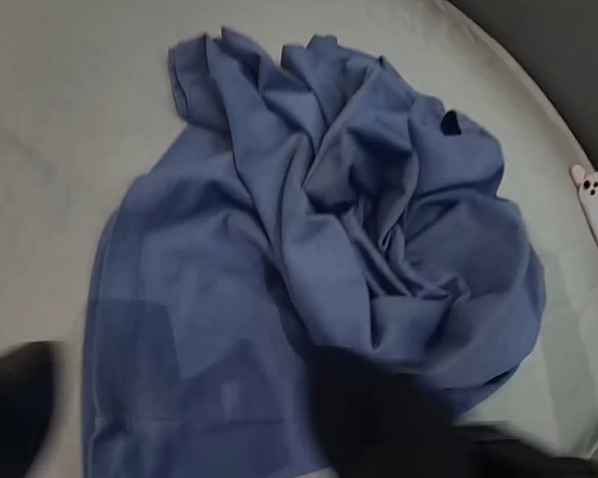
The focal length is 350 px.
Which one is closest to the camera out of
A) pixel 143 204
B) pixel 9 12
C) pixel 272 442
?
pixel 272 442

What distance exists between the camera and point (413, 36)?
1.747ft

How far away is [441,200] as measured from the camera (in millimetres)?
225

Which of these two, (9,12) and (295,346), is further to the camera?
(9,12)

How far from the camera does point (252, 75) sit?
9.99 inches

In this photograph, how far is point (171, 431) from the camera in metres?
0.142

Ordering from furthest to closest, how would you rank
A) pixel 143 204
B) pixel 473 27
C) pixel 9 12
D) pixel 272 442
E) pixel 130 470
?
1. pixel 473 27
2. pixel 9 12
3. pixel 143 204
4. pixel 272 442
5. pixel 130 470

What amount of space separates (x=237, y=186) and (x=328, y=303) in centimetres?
8.3

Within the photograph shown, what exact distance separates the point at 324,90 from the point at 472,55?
0.557 meters

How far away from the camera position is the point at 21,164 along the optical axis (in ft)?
0.539

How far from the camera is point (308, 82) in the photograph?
26.8cm

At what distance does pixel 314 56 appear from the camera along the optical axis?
0.298 m

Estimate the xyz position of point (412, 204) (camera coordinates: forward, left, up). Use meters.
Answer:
(0.221, -0.072, 0.019)

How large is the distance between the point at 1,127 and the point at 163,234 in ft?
0.457

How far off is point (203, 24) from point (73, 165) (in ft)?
0.748

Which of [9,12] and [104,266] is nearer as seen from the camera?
[104,266]

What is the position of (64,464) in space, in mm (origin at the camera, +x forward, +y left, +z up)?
(115, 92, -106)

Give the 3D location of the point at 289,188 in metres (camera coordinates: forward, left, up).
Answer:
(0.203, 0.005, 0.028)

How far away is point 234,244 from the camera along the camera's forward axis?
7.72 inches

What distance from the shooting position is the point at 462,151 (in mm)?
246

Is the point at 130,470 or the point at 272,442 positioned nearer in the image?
the point at 130,470

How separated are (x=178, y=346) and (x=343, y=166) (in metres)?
0.134

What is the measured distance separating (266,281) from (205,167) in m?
0.075
